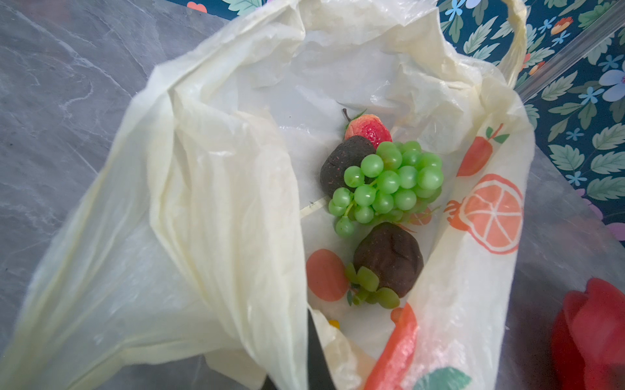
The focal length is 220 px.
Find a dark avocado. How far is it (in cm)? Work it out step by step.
Location: (341, 165)
Opposite edges: (322, 189), (365, 138)
Apparent size = √((365 − 322)² + (189 − 138)²) = 67 px
True size ≈ 6.7 cm
Distance = focal length × true size ÷ apparent size = 220 × 6.7 ÷ 67 = 22.0 cm
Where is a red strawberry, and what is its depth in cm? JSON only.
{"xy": [368, 127], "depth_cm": 25.7}
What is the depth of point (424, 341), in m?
0.083
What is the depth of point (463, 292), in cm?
9.6
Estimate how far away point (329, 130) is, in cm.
28.7
